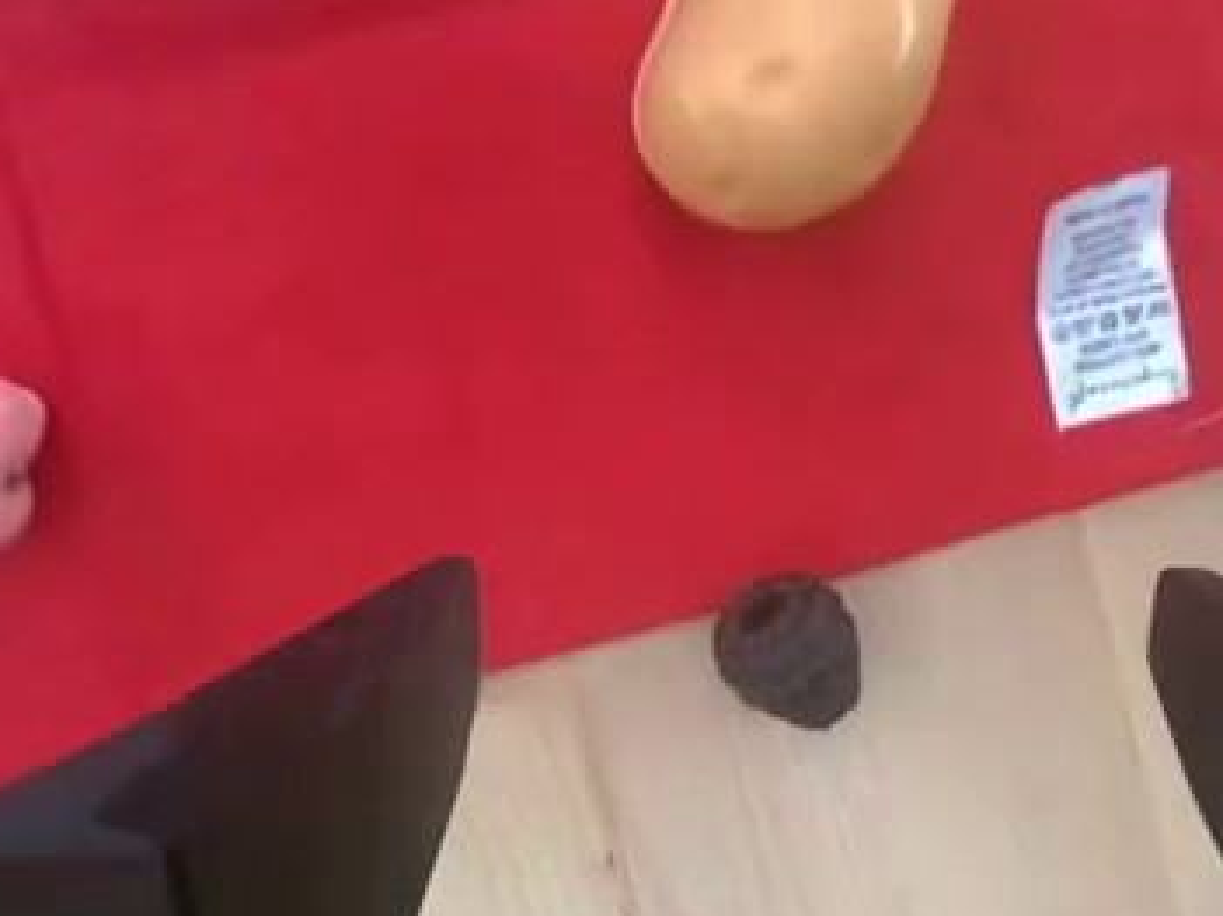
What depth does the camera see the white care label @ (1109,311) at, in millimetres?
About 197 mm
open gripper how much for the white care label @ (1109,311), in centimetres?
About 2.4 cm
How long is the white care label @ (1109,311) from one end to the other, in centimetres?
About 4.0 cm
